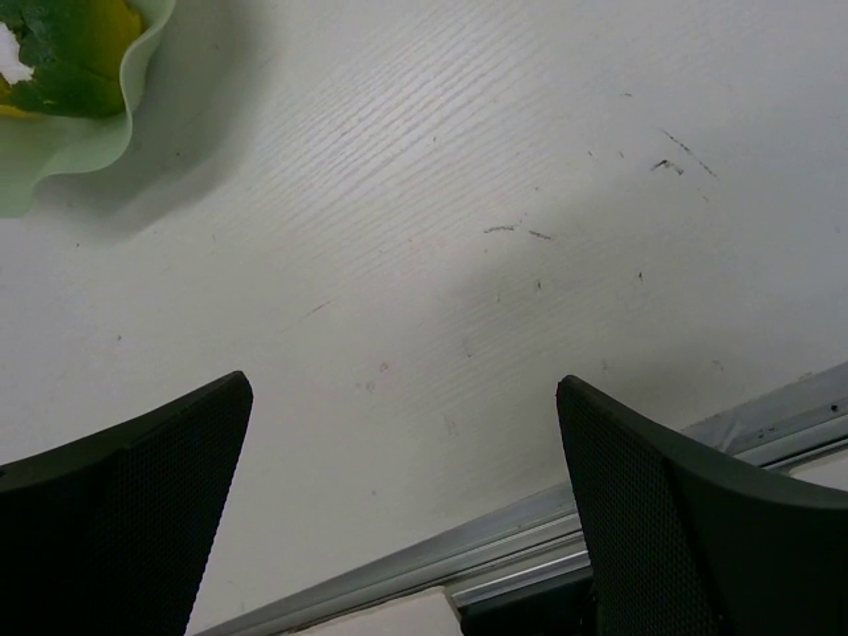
left or right for the mint-green fruit bowl located at 43,146
1. right
2. left
2.
depth of the mint-green fruit bowl located at 43,146
1. 0.465 metres
2. 0.296 metres
2.
